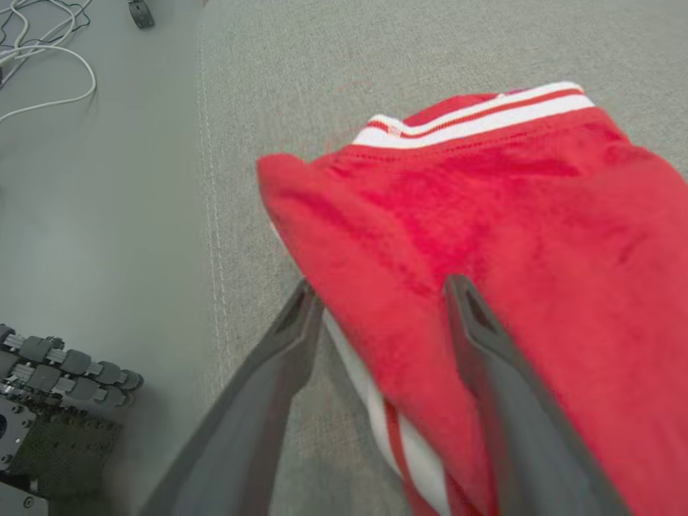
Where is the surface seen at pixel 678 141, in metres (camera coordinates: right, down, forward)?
(0.143, -0.050, 0.137)

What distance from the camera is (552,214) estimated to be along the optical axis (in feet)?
0.405

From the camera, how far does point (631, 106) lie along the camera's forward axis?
0.483 ft

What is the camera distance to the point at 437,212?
0.428 feet

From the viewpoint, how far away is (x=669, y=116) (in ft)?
0.469

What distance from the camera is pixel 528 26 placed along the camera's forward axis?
174mm

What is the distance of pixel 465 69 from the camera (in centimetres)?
16.8

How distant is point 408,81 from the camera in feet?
0.557

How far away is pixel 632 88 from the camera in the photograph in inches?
5.95

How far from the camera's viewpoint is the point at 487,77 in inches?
6.46
